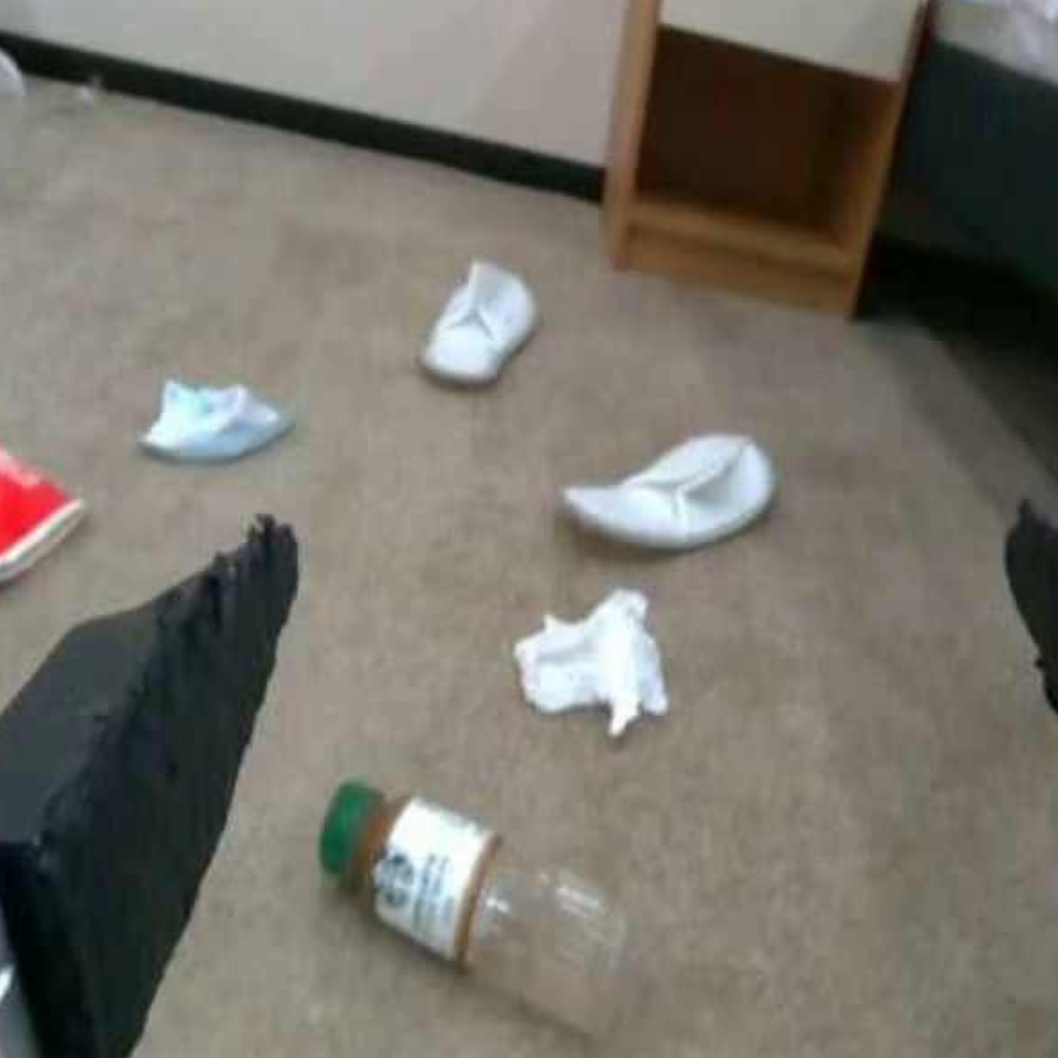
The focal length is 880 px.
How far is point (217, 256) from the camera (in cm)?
110.4
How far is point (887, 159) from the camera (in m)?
1.336
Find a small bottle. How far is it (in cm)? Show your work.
Pixel: (527, 929)
Edges: (324, 822), (616, 971)
Apparent span = √((616 − 324)² + (971 − 822)²) = 328 px
Physical span ≈ 16.5 cm
Distance from the camera = focal length × physical span / apparent span = 880 × 16.5 / 328 = 44.3 cm
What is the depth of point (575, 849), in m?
0.542
